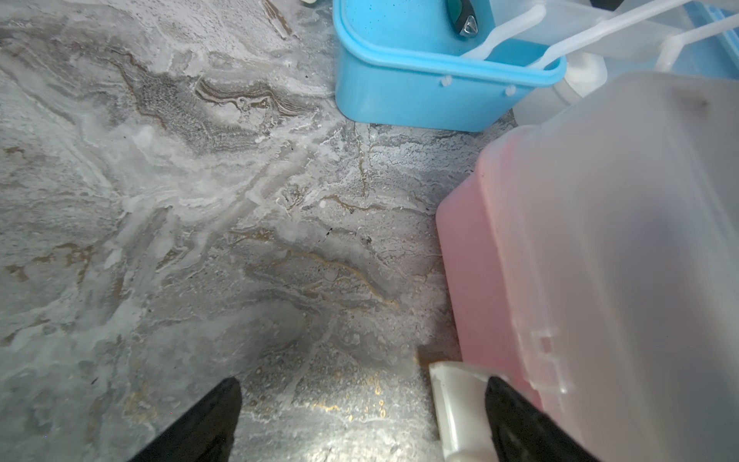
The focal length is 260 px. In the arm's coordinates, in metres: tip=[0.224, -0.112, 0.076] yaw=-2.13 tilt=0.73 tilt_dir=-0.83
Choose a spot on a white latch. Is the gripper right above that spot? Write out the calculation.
White latch: pixel (460, 400)
Where the gripper would land: (337, 330)
Offset right in the picture: about 0.071 m
Offset up in the picture: about -0.037 m
Picture right, in the arm's axes = (cos(yaw), sin(yaw)) = (cos(-2.13), sin(-2.13)) = (-0.531, -0.848)
Picture up, in the arm's axes = (-sin(yaw), cos(yaw)) = (0.848, -0.531)
Move = offset right * picture right + offset up * picture up = 0.071 * (-0.531, -0.848) + (-0.037) * (0.848, -0.531) = (-0.069, -0.041) m
Target = tip + move = (0.224, -0.112) + (-0.069, -0.041) = (0.155, -0.153) m
Distance to move = sqrt((-0.069)^2 + (-0.041)^2) = 0.080 m
Lined up (within 0.02 m)? 0.080 >= 0.02, so no
